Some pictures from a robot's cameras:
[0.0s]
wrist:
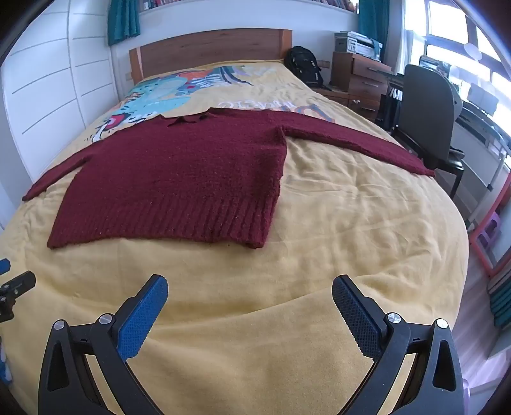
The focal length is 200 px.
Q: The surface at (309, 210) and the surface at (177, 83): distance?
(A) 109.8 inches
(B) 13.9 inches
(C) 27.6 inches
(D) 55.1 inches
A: (D)
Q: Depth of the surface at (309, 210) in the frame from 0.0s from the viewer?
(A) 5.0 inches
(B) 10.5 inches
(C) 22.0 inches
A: (B)
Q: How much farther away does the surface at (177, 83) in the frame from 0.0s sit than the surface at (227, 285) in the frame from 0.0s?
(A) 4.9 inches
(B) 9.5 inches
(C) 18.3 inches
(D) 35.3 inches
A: (D)
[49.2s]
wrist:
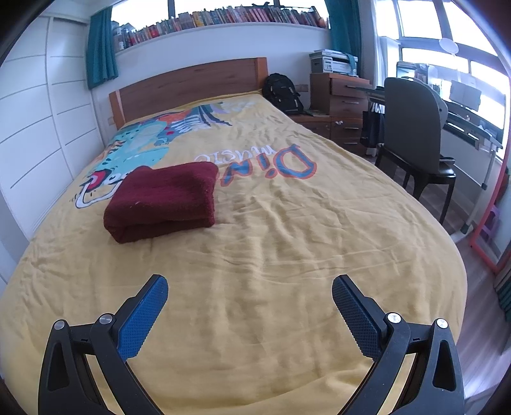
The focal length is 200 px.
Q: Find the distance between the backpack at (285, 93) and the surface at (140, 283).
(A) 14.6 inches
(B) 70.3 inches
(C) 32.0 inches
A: (B)
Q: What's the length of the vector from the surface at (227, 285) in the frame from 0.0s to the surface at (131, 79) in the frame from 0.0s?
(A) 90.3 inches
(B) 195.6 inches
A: (A)
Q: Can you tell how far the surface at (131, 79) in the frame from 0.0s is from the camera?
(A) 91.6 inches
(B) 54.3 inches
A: (B)
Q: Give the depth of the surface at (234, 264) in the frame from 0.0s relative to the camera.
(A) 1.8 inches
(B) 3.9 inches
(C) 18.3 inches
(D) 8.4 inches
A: (D)
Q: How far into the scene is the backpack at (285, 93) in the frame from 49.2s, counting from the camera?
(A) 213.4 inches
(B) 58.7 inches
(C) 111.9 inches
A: (B)
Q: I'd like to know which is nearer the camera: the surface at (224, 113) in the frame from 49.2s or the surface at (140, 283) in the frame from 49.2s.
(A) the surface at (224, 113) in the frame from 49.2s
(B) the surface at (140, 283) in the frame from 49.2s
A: (B)
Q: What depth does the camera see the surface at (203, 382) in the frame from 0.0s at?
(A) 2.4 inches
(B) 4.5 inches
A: (B)
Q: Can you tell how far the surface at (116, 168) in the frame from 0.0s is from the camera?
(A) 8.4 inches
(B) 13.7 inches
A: (B)
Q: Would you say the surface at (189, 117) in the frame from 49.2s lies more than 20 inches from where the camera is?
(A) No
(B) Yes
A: (B)
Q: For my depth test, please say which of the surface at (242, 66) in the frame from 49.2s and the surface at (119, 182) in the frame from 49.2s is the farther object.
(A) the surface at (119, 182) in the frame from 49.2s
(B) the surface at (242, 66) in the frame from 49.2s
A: (B)
